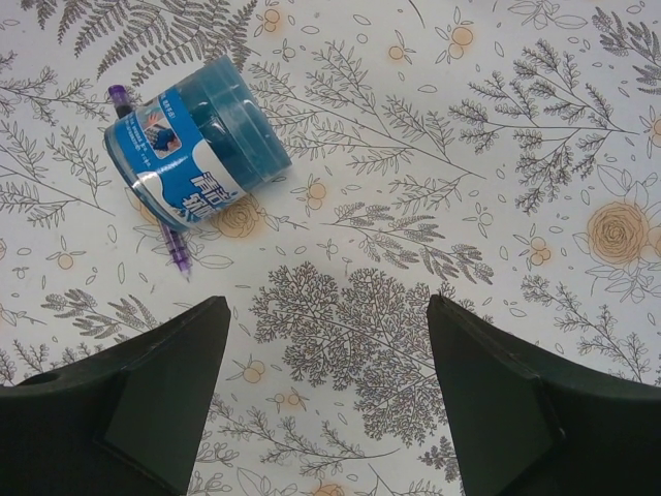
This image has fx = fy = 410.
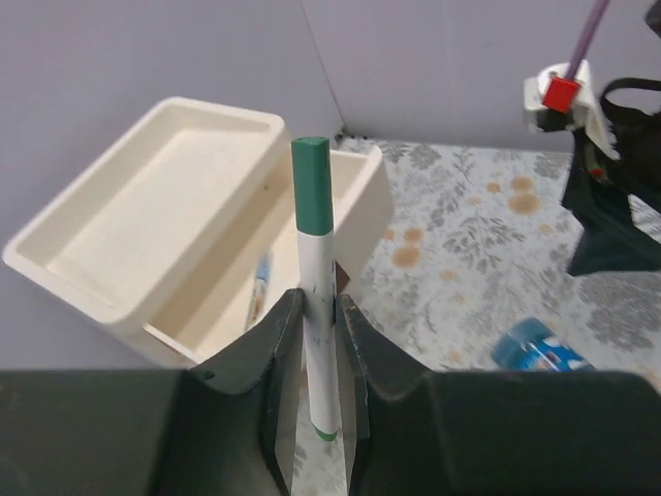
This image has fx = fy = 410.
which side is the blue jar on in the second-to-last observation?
Left
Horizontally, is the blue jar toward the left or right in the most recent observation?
Right
